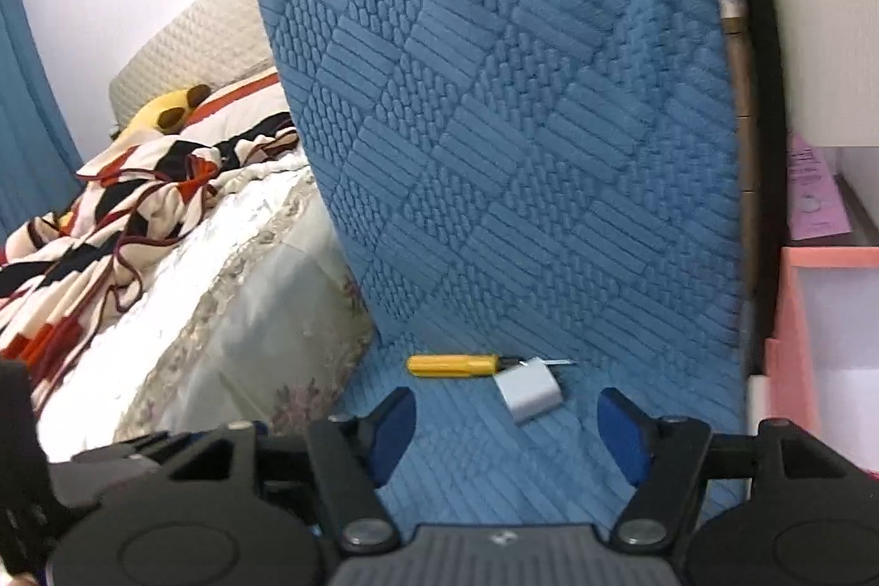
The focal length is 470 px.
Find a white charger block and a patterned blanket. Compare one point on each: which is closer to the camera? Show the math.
White charger block: pixel (529, 388), depth ≈ 37.4 cm
Patterned blanket: pixel (134, 187), depth ≈ 66.3 cm
Compare the depths: 37.4 < 66.3
Answer: white charger block
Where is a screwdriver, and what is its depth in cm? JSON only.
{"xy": [431, 366], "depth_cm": 43.7}
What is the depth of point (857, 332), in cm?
27.9
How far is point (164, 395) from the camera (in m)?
0.300
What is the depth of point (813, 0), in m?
0.191
